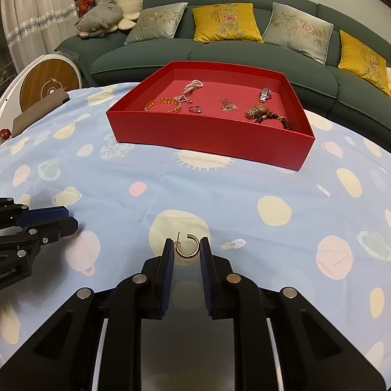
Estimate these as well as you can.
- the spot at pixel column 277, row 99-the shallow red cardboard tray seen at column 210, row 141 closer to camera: shallow red cardboard tray seen at column 210, row 141
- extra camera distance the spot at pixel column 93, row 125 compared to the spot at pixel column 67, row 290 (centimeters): 14.5
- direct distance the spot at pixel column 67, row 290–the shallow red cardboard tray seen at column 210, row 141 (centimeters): 20.9
